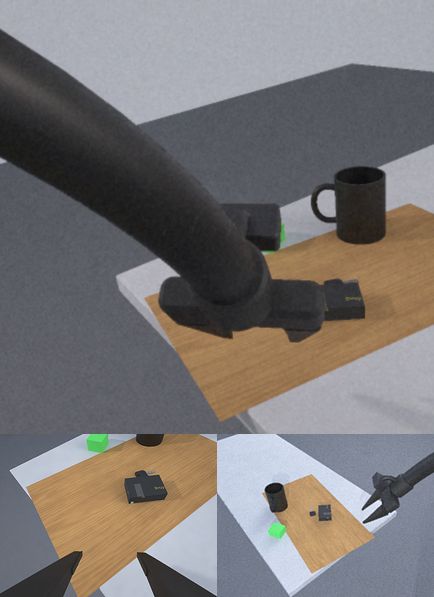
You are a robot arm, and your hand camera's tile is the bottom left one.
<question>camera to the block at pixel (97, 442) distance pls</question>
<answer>around 11.9 inches</answer>
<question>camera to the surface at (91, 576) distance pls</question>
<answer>around 7.0 inches</answer>
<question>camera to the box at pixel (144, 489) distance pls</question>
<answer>around 9.0 inches</answer>
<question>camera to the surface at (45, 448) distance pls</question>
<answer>around 79.7 inches</answer>
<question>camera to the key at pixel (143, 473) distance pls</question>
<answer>around 10.8 inches</answer>
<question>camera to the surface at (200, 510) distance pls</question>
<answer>around 8.8 inches</answer>
